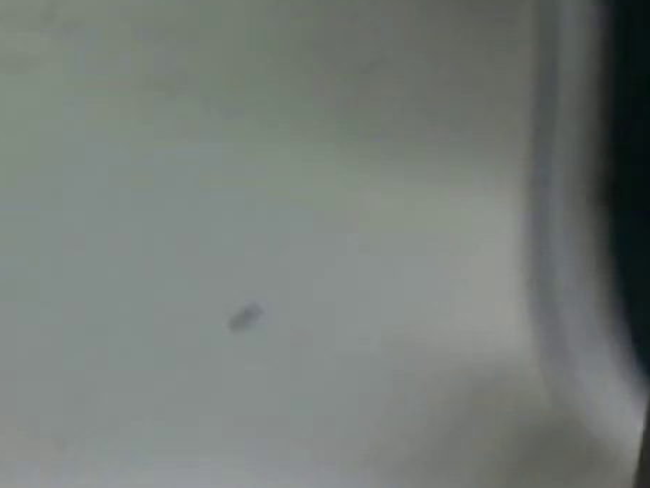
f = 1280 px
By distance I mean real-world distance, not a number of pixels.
| the spot at pixel (544, 453) to the spot at pixel (29, 387) straight line | 0.122 metres |
| extra camera distance the spot at pixel (447, 131) compared to the spot at pixel (29, 387) | 0.042 metres |
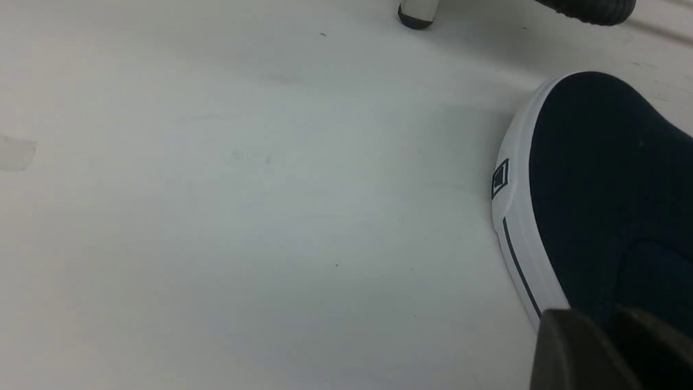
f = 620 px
| the spot at pixel (499, 217) to the spot at pixel (456, 149) straight line | 0.050 metres |
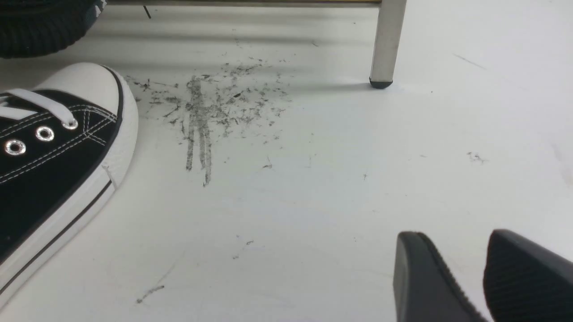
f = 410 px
| the spot at pixel (503, 79) to the spot at pixel (154, 231) straight line | 0.363 metres |
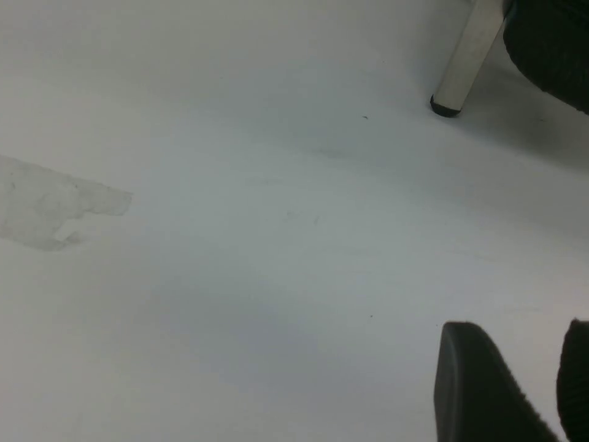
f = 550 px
| the spot at pixel (13, 59) to the spot at pixel (139, 342) straight line | 0.206 metres |
